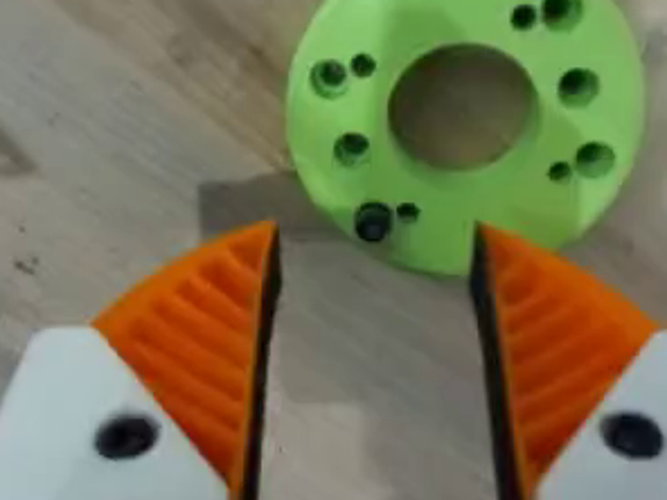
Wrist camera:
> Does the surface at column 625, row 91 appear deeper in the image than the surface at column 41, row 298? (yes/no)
no
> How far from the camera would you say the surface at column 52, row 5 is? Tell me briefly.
Looks like 21.6 centimetres.
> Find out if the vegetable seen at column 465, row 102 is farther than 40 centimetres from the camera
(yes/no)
no
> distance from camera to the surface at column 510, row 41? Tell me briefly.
Roughly 19.3 centimetres from the viewpoint.
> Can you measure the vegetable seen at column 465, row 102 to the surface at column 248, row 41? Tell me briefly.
Just about 5.9 centimetres.
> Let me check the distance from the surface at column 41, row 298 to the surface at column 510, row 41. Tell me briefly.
Roughly 15.6 centimetres in a straight line.
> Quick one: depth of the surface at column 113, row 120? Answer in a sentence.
The surface at column 113, row 120 sits about 22.7 centimetres away.
